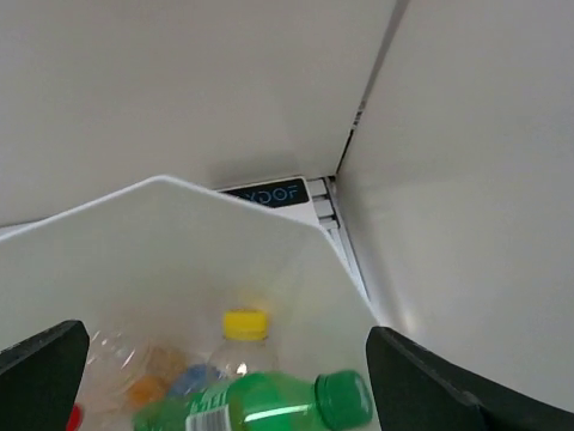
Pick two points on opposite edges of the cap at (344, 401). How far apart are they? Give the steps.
Actual size ≈ 2.9 cm
Edge pixels: (337, 373), (351, 427)
Size in the image = √((351 − 337)² + (427 − 373)²) = 56 px
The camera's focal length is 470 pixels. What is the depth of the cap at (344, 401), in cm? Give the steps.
Depth = focal length × actual size ÷ size in the image = 470 × 2.9 ÷ 56 = 24.3 cm
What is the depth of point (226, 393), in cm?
26.7
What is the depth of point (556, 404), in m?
0.342
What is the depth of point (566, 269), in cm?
30.3
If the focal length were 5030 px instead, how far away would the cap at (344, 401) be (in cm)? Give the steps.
Depth = focal length × actual size ÷ size in the image = 5030 × 2.9 ÷ 56 = 260.5 cm
